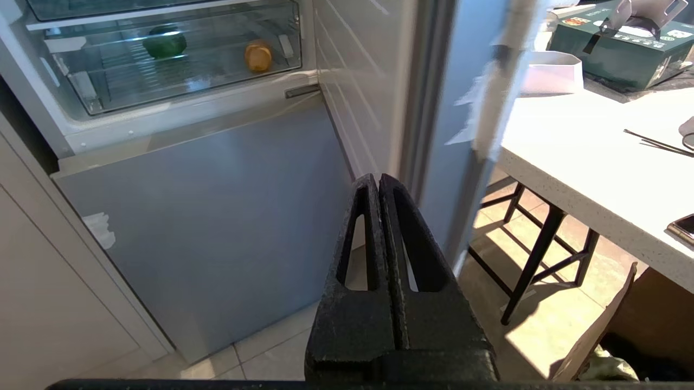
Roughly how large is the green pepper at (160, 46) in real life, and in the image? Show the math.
Real span ≈ 7.0 cm
Edges: (151, 56), (177, 30)
Apparent span = sqrt((177 - 151)^2 + (56 - 30)^2) = 37 px
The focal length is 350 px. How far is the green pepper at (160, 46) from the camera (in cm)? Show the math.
Distance = focal length * real span / apparent span = 350 * 7.0 / 37 = 66.2 cm
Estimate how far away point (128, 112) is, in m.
0.701
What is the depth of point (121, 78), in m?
0.675
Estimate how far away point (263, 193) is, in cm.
89.4
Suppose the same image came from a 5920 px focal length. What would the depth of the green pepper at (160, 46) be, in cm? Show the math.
Distance = focal length * real span / apparent span = 5920 * 7.0 / 37 = 1120.0 cm
